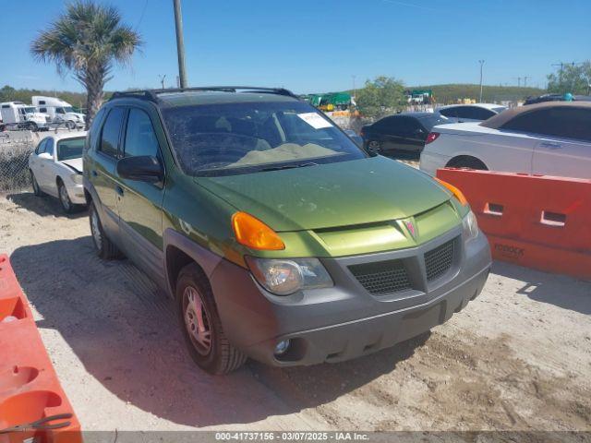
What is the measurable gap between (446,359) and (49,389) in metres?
2.48

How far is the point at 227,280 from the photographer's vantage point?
8.89 feet

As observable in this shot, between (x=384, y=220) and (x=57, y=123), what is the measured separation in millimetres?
45159

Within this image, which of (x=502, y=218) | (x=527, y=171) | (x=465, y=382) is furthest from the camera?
(x=527, y=171)

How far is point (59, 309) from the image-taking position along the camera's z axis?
4496 mm

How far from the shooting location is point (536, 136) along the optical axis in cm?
679

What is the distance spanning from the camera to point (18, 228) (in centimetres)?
775

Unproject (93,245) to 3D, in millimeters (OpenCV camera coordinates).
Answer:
(-2630, 319, 6410)

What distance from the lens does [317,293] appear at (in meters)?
2.57

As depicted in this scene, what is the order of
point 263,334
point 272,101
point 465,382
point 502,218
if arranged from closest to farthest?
point 263,334 < point 465,382 < point 272,101 < point 502,218

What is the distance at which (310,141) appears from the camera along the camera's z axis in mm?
4043

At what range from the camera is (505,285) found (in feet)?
15.3

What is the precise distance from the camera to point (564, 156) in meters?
6.38

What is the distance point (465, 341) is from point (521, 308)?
855 mm

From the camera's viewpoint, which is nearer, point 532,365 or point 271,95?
point 532,365

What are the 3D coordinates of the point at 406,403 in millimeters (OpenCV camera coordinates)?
(668, 1094, 2951)

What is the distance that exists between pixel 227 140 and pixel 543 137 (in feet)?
16.2

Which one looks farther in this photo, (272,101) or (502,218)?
(502,218)

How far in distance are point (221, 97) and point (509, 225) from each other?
3.26m

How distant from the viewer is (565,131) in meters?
6.59

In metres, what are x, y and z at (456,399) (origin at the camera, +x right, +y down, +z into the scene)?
(0.97, 1.07, 2.97)

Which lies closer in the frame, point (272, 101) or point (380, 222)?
point (380, 222)

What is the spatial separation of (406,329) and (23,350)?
6.59 ft
